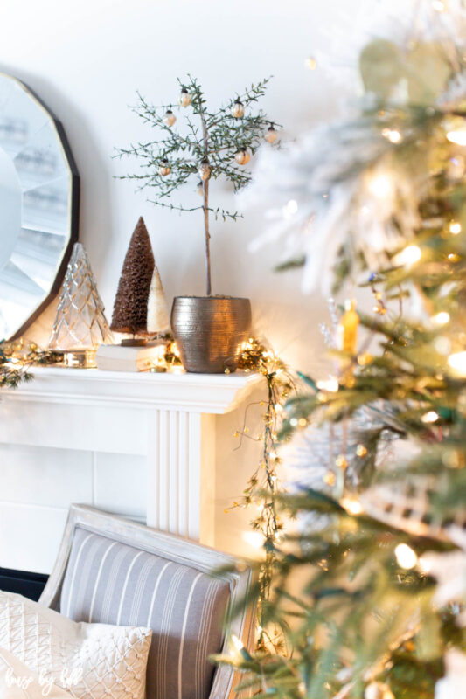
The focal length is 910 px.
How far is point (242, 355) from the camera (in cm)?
218.1
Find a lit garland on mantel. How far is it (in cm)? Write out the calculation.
Position in the image: (267, 476)
Edges: (261, 342), (264, 649)
Size in the image = sqrt((264 - 261)^2 + (649 - 342)^2) = 307 px
Real size ≈ 74.8 cm
Distance = focal length * real size / size in the image = 910 * 74.8 / 307 = 221.7 cm
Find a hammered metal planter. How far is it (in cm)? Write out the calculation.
Position in the image: (210, 331)
Edges: (199, 373), (219, 296)
Size in the image = sqrt((219 - 199)^2 + (373 - 296)^2) = 80 px
Real size ≈ 18.5 cm
Distance = focal length * real size / size in the image = 910 * 18.5 / 80 = 210.4 cm
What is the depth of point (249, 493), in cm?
226.9
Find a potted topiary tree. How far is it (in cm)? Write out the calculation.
Position in the image: (203, 163)
Edges: (195, 79), (208, 370)
Size in the image = sqrt((208 - 195)^2 + (370 - 79)^2) = 291 px
Real size ≈ 69.5 cm
Distance = focal length * real size / size in the image = 910 * 69.5 / 291 = 217.3 cm
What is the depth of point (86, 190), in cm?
239.0
